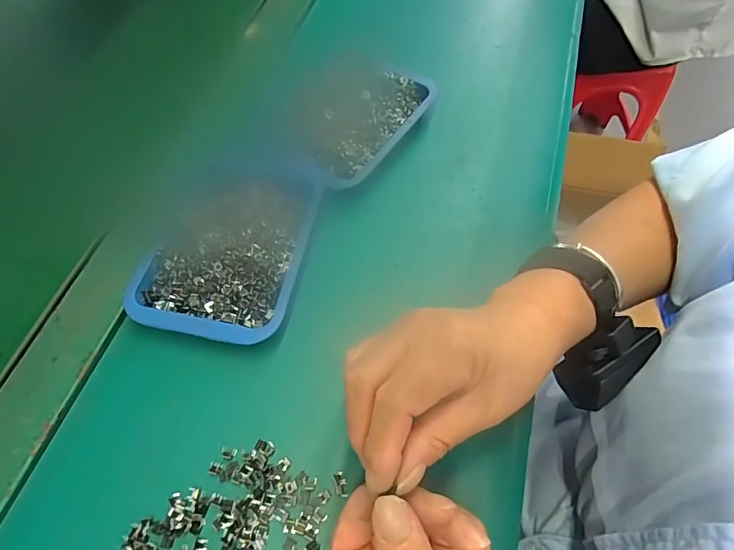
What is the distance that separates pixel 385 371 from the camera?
0.198m

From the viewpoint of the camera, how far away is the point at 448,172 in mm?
393

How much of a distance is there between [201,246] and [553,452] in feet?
1.139

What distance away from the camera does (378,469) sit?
0.191 m

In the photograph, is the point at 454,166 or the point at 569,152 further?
the point at 569,152

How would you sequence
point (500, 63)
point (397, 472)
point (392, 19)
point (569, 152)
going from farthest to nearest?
point (569, 152), point (392, 19), point (500, 63), point (397, 472)

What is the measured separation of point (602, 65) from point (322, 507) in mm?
1018

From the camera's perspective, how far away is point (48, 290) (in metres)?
0.405

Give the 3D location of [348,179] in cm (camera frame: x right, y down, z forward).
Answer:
(-1.5, -8.0, 36.8)

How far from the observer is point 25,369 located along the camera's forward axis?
1.003 ft

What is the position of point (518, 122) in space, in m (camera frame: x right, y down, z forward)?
(0.145, -0.146, 0.421)

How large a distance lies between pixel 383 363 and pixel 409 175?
0.228 metres

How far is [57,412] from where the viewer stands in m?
0.296

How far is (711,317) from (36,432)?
414 millimetres

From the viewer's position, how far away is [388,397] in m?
0.189

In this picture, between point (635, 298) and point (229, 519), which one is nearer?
point (229, 519)

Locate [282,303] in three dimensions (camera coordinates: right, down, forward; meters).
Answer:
(-0.061, 0.020, 0.318)

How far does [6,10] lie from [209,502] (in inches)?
30.57

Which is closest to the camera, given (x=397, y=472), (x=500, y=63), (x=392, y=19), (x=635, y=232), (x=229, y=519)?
(x=397, y=472)

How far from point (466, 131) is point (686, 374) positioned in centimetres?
27.2

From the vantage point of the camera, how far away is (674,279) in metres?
0.295

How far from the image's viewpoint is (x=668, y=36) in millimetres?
849

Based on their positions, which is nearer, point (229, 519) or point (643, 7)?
point (229, 519)
